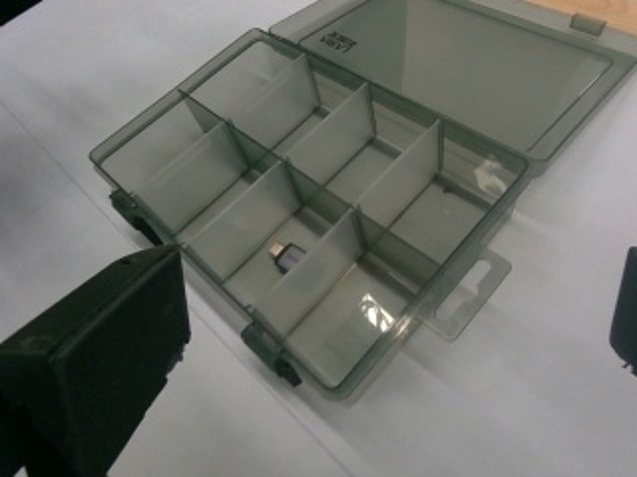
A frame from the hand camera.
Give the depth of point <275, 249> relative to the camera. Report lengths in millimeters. Roughly 235 mm.
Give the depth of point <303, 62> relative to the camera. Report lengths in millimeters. Roughly 256 mm.
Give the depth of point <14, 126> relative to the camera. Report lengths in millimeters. Roughly 353 mm.
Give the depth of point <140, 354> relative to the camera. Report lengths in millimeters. Roughly 76 mm.
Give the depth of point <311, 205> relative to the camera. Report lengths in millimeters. Roughly 238 mm.
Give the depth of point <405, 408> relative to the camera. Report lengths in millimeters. Roughly 185 mm.
